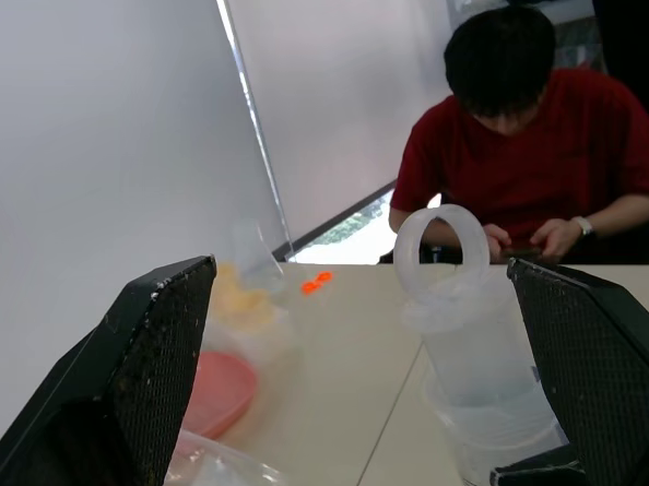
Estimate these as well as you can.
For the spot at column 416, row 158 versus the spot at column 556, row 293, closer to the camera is the spot at column 556, row 293.
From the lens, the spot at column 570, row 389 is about 8.0 cm away.
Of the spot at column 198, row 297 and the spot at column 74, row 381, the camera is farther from the spot at column 198, row 297.
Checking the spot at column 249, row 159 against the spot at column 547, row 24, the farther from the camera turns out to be the spot at column 249, row 159.
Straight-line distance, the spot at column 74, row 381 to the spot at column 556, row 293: 8.4 cm.
